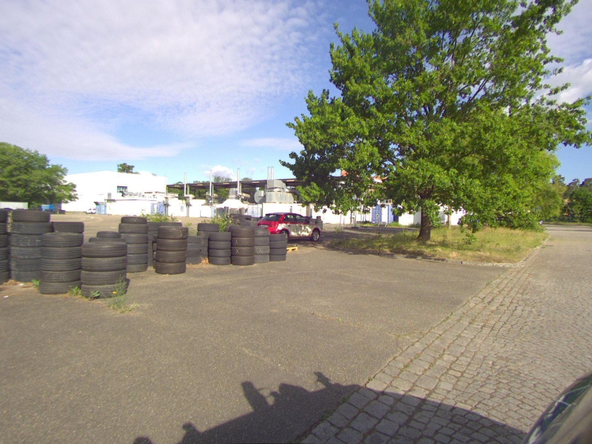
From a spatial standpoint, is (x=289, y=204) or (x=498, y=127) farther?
(x=289, y=204)

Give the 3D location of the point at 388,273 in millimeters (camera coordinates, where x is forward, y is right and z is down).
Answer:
(9449, 2322, 1236)

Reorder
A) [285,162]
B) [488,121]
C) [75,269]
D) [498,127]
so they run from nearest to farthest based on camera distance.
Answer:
1. [75,269]
2. [488,121]
3. [498,127]
4. [285,162]

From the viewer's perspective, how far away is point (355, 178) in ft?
52.6

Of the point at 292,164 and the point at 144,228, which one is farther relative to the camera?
the point at 292,164

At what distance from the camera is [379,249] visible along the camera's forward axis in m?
14.7

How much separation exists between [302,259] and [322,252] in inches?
98.0

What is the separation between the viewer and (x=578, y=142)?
12.2 m

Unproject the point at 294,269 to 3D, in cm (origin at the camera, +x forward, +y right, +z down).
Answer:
(946, -5, 116)

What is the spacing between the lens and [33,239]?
6.44m

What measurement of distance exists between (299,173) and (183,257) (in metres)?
6.74

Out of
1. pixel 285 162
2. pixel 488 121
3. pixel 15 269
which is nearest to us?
pixel 15 269

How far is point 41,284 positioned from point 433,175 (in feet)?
33.1

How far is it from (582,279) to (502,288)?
117 inches

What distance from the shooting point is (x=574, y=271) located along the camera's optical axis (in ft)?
37.1

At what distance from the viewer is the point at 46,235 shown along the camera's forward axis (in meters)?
5.68

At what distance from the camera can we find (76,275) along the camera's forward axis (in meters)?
5.87

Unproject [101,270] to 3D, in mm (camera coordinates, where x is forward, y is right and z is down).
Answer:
(5484, -2992, 723)

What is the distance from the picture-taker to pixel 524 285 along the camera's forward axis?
8.71 meters

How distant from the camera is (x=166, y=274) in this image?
306 inches

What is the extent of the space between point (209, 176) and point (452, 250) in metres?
63.4

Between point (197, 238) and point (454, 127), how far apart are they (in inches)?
362

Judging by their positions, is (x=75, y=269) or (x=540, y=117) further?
(x=540, y=117)
